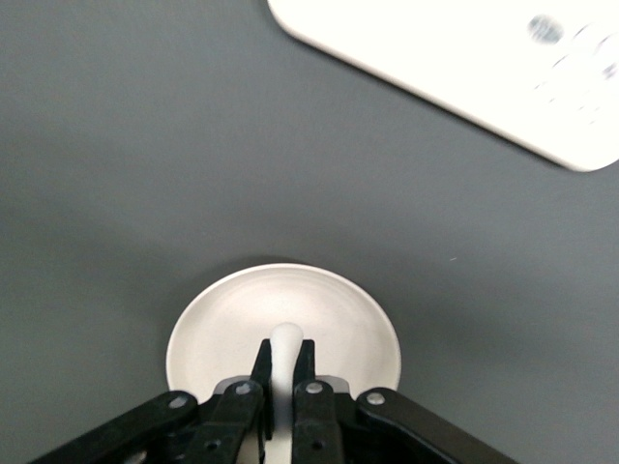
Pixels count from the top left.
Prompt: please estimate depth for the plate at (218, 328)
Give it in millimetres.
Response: Maybe 322 millimetres.

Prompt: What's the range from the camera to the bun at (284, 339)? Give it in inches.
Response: Depth: 5.9 inches.

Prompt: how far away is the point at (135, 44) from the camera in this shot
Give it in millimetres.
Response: 265 millimetres or so.

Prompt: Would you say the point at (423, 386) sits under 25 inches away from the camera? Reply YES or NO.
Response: YES

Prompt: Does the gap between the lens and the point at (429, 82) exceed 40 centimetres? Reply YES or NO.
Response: NO

